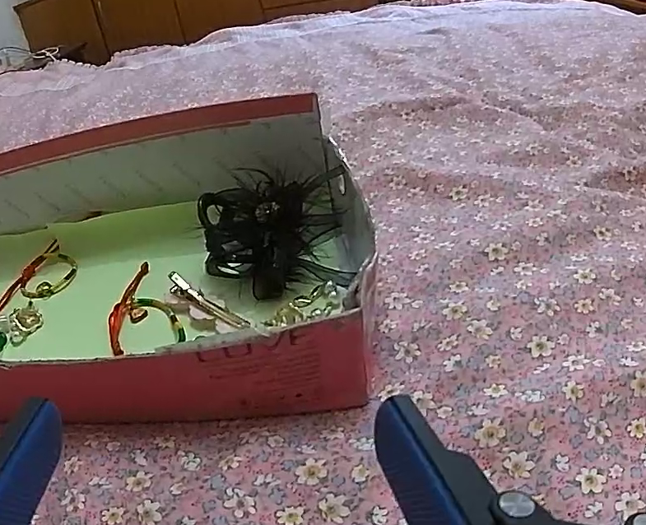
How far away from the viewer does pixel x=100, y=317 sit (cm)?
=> around 26.6 cm
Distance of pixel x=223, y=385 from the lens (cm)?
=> around 18.8 cm
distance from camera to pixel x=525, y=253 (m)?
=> around 0.253 m
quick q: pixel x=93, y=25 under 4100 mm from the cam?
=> yep
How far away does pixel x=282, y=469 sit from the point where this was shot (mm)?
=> around 179 mm
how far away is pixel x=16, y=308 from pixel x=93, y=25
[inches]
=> around 86.1 in
